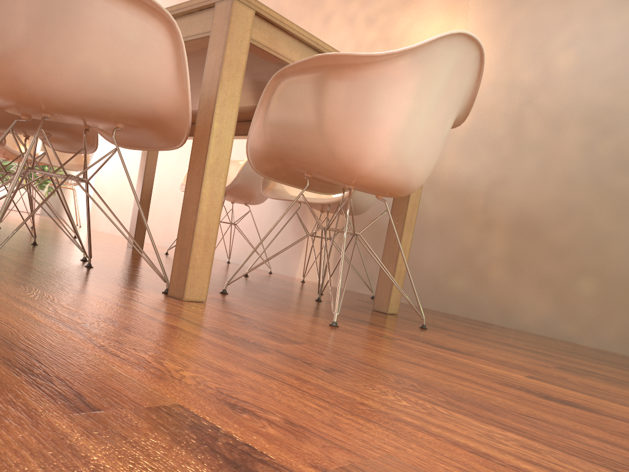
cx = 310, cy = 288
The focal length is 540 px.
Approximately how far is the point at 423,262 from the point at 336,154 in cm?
148

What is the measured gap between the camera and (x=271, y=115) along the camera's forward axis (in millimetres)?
1662

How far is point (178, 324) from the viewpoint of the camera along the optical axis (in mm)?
1071

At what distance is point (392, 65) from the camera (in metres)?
1.46

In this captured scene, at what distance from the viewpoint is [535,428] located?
0.77 m

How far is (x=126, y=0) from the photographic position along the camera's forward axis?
49.5 inches

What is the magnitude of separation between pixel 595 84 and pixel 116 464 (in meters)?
2.64

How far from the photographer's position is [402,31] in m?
3.12

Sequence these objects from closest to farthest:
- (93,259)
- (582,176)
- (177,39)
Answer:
(177,39)
(93,259)
(582,176)

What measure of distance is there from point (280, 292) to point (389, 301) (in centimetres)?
44

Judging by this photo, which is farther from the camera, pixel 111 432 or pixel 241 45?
pixel 241 45

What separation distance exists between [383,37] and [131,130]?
2.16 meters

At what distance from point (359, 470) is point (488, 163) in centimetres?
249

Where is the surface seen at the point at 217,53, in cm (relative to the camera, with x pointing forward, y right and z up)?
(140, -24, 61)

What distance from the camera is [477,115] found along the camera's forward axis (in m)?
2.77

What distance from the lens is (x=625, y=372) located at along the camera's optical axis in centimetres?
165

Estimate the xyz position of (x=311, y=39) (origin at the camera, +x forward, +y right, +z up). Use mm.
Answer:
(1586, 4, 728)

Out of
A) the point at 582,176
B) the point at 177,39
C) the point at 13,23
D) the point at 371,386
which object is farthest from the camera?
the point at 582,176

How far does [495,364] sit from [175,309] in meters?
0.77

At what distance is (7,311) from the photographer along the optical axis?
904 mm

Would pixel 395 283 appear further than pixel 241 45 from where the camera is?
Yes

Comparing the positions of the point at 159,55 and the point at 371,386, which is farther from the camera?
the point at 159,55

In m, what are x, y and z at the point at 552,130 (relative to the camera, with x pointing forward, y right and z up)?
(2.51, 1.12, 0.73)
